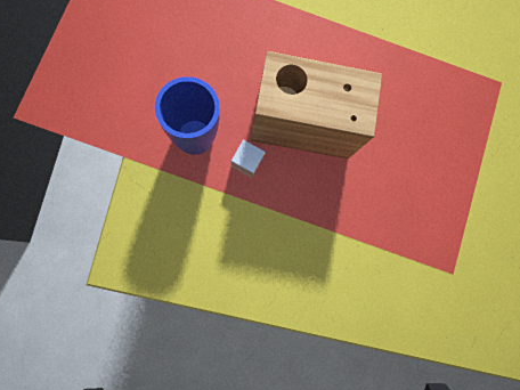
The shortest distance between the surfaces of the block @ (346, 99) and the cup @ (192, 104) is 0.03m.
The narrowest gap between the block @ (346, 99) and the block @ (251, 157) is 0.01m.
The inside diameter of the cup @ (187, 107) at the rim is 0.04m.
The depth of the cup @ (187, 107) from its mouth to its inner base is 0.07m.
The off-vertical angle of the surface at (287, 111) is 90 deg.
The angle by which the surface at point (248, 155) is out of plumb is 90 deg.
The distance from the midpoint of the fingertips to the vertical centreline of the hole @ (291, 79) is 0.18m.
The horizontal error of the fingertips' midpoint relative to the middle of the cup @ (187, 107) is 0.16m.
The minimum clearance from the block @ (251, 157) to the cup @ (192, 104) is 0.02m.
